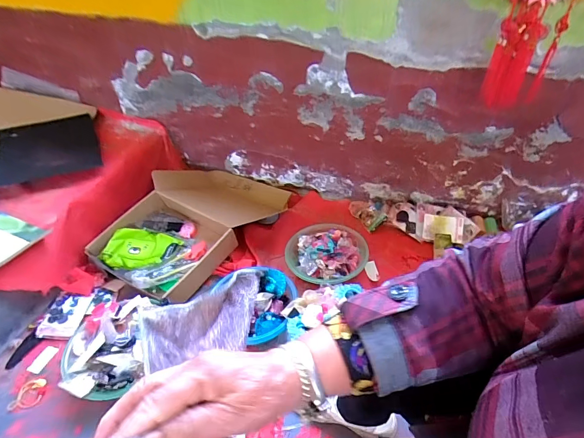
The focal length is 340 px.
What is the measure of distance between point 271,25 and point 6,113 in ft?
3.61

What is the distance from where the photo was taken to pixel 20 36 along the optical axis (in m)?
1.38

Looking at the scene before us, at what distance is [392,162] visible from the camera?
1.13 meters

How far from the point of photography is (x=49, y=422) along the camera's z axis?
75.0 cm

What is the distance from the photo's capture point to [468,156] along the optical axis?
102.7cm

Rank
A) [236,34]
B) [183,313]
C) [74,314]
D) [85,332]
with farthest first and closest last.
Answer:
[236,34], [74,314], [85,332], [183,313]

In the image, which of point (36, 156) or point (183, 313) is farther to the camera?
point (36, 156)

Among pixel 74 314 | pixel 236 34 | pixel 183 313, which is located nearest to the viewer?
pixel 183 313

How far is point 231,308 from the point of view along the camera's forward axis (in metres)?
0.39

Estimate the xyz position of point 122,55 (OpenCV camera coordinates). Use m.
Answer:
(-0.566, -0.551, 1.260)

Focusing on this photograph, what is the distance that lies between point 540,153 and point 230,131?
102.8cm

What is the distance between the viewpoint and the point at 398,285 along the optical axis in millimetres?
301

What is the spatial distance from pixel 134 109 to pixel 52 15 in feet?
1.18

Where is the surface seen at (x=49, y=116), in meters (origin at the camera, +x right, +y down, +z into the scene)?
(-0.910, -0.385, 1.426)

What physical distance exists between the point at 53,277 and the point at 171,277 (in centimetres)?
28.5

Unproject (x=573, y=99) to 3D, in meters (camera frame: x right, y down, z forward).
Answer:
(0.728, -0.309, 0.830)

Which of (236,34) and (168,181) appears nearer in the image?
(236,34)

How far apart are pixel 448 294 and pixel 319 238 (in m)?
0.75

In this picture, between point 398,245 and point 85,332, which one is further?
point 398,245

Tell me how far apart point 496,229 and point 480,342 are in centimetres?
102.8

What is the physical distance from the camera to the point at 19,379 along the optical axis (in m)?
0.83

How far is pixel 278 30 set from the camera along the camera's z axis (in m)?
1.01

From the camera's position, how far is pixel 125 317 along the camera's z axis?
2.617ft
